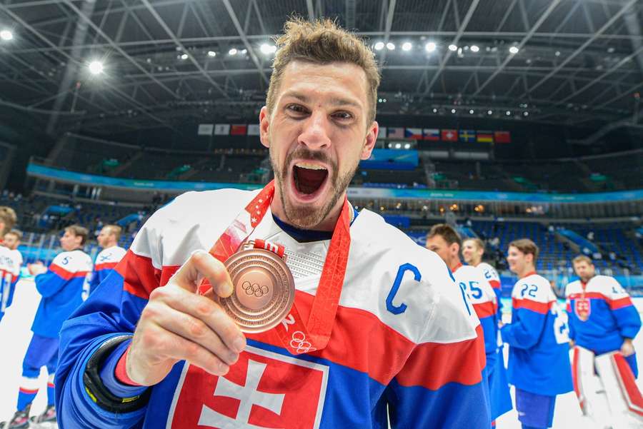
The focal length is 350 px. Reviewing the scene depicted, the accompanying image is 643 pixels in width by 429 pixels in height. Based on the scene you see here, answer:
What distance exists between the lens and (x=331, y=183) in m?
1.09

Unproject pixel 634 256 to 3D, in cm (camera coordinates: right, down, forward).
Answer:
(1663, 224, 1869)

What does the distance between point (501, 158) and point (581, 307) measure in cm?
2561

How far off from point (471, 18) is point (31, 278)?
57.0 ft

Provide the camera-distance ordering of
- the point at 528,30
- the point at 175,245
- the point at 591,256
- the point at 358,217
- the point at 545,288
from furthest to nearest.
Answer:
1. the point at 591,256
2. the point at 528,30
3. the point at 545,288
4. the point at 358,217
5. the point at 175,245

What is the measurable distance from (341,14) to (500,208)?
1771cm

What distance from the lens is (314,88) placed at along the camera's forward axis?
1.07 metres

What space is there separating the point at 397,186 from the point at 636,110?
45.2 feet

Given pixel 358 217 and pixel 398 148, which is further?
pixel 398 148

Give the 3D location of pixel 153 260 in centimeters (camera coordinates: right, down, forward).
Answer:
(-50, 14, 104)

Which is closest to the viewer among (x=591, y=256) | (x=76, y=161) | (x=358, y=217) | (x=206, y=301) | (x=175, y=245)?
(x=206, y=301)

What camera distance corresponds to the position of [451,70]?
59.3ft

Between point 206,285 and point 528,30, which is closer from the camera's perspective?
point 206,285

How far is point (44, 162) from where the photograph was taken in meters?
24.2

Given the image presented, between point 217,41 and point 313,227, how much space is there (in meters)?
16.3

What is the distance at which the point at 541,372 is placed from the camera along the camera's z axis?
3.41 meters

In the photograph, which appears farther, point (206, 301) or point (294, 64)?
point (294, 64)

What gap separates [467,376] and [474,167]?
92.7 ft

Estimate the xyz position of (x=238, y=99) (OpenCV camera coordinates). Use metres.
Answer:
(-4.82, -6.67, 20.41)

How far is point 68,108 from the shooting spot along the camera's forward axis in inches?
914

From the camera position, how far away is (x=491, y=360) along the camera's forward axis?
3334 mm

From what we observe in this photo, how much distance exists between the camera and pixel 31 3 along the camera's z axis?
1304cm

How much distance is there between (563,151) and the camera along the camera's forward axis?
86.3ft
